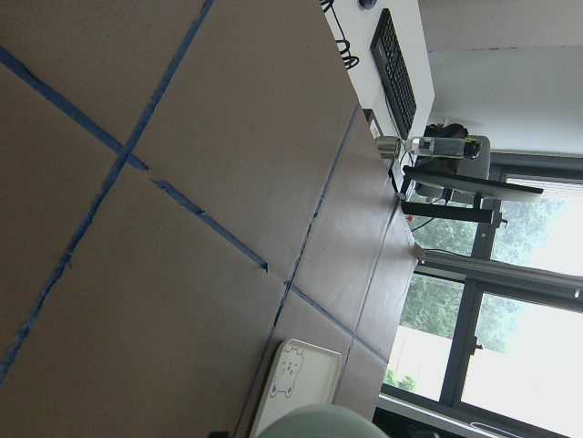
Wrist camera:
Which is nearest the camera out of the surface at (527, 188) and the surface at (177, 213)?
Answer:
Should be the surface at (177, 213).
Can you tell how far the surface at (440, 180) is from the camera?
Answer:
That's 106.3 centimetres.
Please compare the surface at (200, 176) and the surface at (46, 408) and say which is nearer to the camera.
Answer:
the surface at (46, 408)
